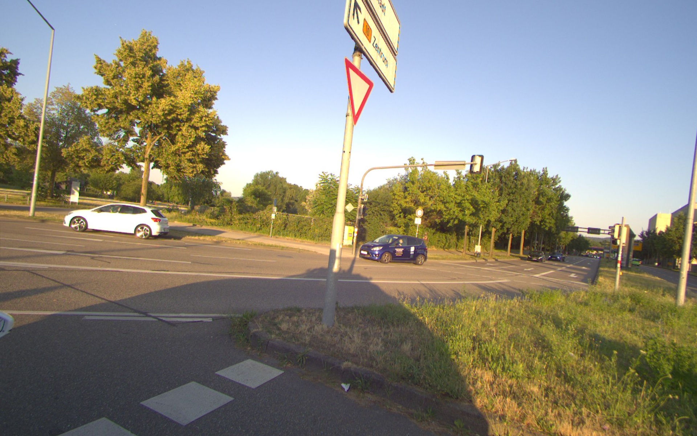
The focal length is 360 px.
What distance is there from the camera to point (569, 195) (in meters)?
54.3

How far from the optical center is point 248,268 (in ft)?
36.1

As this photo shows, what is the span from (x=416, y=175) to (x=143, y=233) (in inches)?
911

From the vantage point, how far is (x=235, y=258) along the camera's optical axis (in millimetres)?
13360

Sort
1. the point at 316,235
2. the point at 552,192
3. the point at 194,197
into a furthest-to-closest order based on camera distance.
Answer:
the point at 552,192 → the point at 194,197 → the point at 316,235

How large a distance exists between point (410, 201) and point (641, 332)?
2710 cm

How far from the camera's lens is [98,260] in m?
9.00

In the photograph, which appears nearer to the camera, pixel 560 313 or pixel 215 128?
pixel 560 313

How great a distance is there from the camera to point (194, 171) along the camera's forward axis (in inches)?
775

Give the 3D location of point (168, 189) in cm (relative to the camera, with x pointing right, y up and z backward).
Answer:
(-2390, 487, -4722)

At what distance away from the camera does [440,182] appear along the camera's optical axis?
3209 centimetres

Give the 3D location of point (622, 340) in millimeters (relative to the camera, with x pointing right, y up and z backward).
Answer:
(4566, -1814, -6006)

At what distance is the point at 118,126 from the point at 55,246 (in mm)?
12181

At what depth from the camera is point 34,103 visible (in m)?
26.9

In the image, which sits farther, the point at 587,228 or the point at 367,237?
the point at 587,228

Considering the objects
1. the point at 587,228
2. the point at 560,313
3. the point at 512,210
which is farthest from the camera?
the point at 587,228

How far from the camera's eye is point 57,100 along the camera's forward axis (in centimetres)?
2738

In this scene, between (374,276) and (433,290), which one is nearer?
(433,290)

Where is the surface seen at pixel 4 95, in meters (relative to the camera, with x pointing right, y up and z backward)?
(-18.74, 6.88, -19.44)

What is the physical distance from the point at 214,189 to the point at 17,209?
28.5 metres

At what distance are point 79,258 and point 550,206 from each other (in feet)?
187

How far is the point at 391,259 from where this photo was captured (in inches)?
760

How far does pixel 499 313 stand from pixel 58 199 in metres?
34.1
